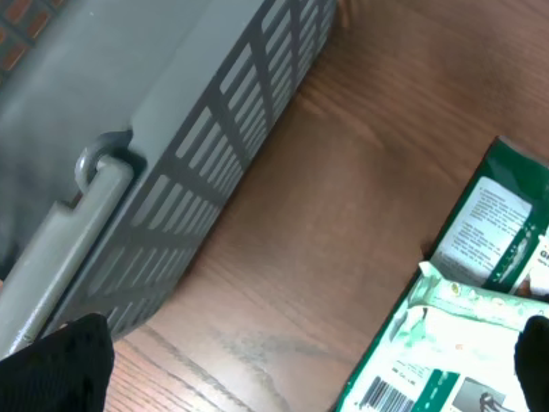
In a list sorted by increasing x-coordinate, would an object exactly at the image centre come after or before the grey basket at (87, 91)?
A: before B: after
B

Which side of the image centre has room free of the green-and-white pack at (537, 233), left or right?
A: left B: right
A

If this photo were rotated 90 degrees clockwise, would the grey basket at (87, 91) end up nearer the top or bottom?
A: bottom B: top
B

